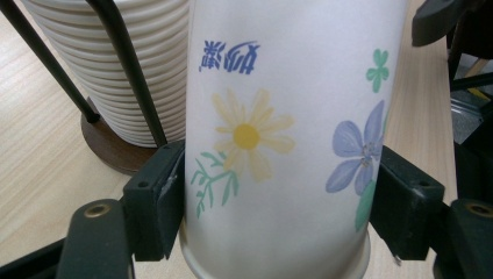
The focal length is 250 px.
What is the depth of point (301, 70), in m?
0.05
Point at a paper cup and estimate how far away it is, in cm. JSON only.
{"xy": [293, 61], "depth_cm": 4.8}
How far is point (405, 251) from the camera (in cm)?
6.4
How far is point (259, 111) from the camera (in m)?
0.05
